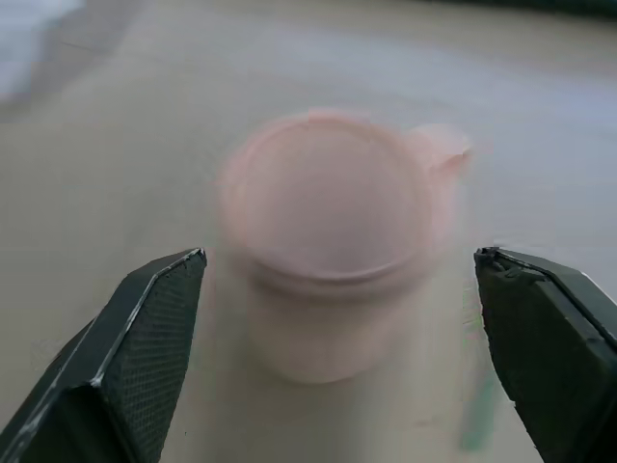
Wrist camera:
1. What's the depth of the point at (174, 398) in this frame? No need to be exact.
8 cm
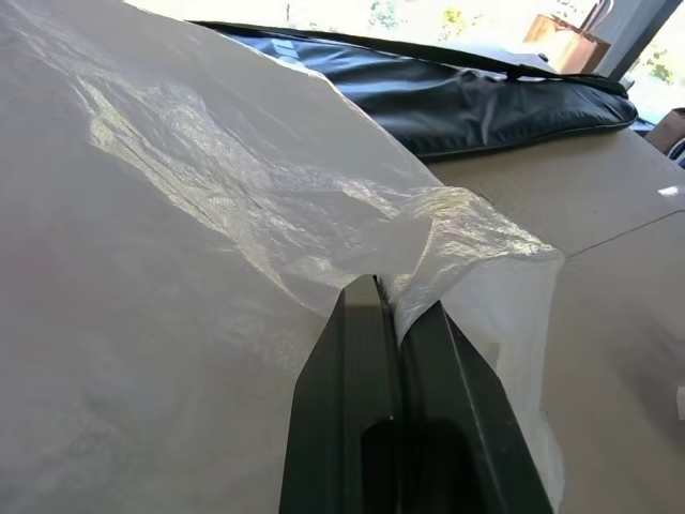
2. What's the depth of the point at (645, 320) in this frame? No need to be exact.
37 cm
